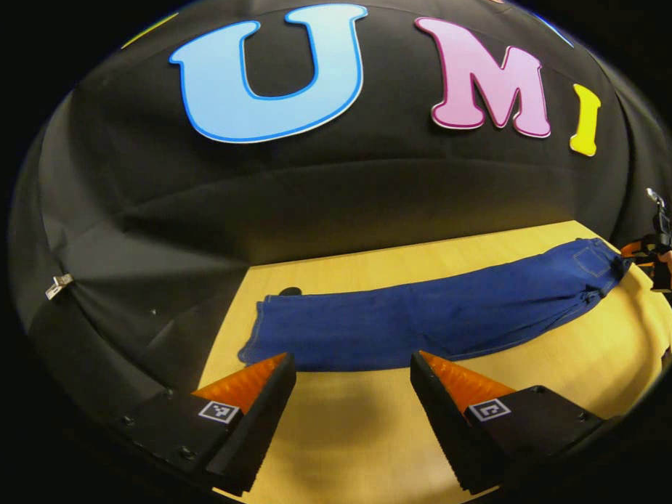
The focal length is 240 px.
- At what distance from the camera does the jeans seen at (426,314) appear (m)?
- 0.379 m
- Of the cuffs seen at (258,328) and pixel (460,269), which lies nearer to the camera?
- The cuffs seen at (258,328)
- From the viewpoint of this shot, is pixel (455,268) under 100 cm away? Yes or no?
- Yes
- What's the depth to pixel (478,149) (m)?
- 0.362 m
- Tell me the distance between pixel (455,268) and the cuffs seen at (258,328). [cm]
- 45.4 cm
